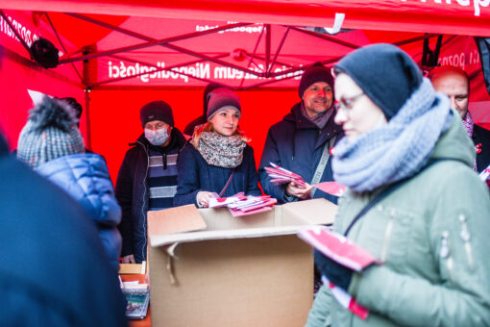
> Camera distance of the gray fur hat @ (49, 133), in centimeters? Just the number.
154.8
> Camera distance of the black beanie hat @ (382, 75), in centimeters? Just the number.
136.4
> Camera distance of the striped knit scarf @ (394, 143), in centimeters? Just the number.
132.2
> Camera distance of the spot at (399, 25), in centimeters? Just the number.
207.3
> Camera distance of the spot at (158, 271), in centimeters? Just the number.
173.5
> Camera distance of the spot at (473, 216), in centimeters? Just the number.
123.9
